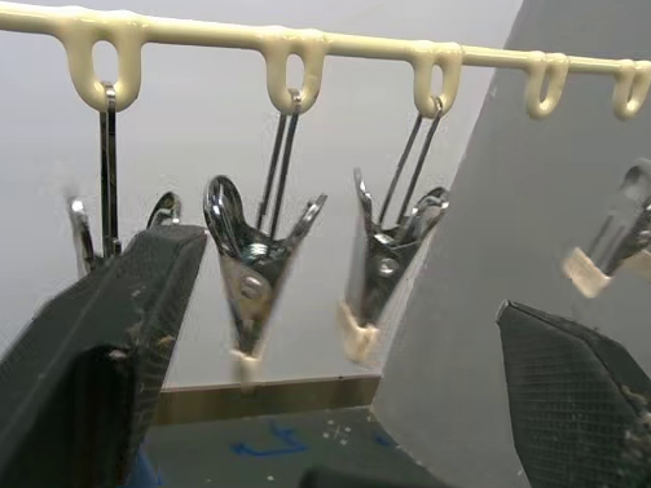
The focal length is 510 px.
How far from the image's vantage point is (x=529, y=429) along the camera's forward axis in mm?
86

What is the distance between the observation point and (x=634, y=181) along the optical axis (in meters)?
0.23

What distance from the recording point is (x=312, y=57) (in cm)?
17.3

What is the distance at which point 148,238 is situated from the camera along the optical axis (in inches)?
3.43

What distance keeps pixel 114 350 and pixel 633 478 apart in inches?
2.77

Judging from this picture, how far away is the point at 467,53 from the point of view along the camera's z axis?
0.19 meters

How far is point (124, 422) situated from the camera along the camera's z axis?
67 millimetres

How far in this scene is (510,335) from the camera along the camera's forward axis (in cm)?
10.2

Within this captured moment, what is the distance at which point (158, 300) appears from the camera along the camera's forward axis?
0.07 meters

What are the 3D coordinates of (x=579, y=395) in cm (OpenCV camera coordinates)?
(3.9, 2.4, 7.8)

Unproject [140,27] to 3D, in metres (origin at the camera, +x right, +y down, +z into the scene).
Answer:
(-0.056, -0.066, 0.155)

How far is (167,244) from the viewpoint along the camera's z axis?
85mm

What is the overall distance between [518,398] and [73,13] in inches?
5.96

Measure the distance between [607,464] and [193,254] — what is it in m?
0.08

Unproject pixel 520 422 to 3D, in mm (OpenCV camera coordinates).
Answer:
(35, 32, 89)
